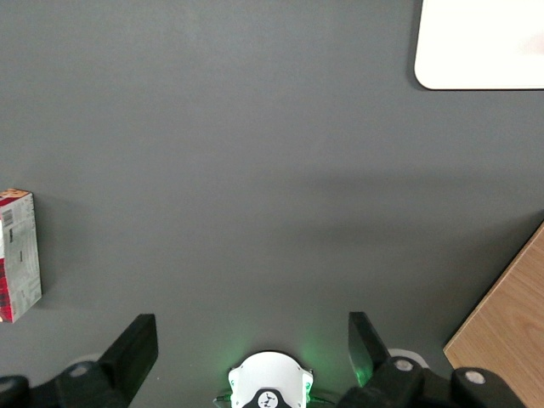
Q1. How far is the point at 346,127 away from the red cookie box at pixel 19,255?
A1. 0.631 m.

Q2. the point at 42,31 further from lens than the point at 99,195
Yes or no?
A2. No.

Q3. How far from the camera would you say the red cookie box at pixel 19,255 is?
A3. 0.603 m.

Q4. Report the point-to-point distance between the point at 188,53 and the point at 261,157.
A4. 0.199 m.

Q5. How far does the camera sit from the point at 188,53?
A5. 0.514 m.

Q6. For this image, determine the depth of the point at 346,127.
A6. 0.545 m.

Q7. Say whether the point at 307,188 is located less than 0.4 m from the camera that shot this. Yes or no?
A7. No.

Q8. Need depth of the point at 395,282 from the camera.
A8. 0.646 m.

